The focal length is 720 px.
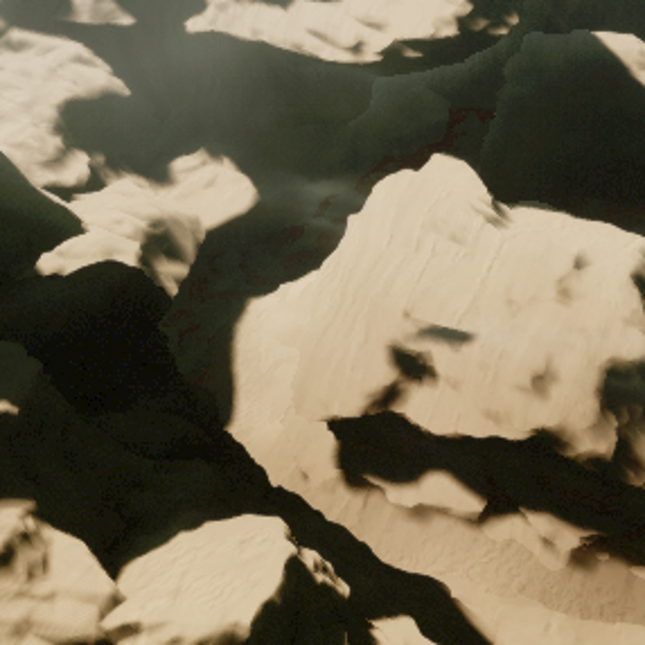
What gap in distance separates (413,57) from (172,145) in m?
18.0

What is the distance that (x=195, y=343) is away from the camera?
39.3 m

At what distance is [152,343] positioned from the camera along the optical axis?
26.1 meters

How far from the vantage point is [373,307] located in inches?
1213

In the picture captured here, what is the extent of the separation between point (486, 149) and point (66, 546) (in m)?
43.4

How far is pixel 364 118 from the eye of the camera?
2198 inches

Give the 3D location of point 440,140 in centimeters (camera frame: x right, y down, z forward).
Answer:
(1072, -1648, 6441)

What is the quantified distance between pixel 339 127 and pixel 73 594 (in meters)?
43.6

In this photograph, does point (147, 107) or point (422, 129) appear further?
point (422, 129)

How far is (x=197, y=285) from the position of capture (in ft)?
142

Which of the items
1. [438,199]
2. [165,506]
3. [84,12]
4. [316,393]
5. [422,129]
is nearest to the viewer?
[165,506]

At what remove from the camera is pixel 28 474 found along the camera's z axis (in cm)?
1668

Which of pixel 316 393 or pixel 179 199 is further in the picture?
pixel 179 199

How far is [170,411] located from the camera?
24.6 metres

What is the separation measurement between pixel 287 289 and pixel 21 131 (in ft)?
58.6

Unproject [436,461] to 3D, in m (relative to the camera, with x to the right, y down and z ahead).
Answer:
(4.72, 5.67, 29.84)

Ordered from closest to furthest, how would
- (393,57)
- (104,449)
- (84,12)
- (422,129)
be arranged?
(104,449), (393,57), (84,12), (422,129)

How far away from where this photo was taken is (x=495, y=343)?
28868mm

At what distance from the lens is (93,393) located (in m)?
24.5

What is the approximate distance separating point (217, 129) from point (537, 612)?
37.7 metres

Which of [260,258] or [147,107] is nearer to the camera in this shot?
[260,258]

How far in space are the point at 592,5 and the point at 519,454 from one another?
177ft

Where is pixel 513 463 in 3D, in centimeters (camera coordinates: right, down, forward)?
(767, 561, 2896)
